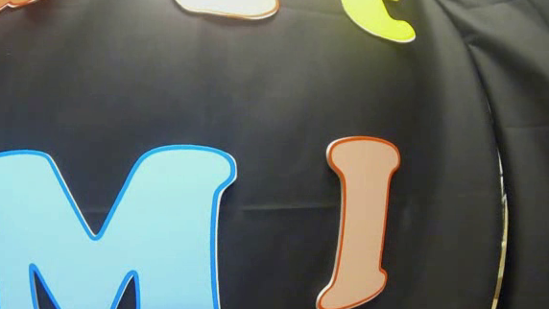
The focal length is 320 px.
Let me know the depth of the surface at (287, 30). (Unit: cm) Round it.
46
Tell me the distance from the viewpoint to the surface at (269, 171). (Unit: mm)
381
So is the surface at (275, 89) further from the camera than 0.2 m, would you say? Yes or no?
yes
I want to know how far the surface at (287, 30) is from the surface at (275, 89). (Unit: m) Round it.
0.14
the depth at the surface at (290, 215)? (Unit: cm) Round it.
38
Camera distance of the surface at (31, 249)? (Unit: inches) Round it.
10
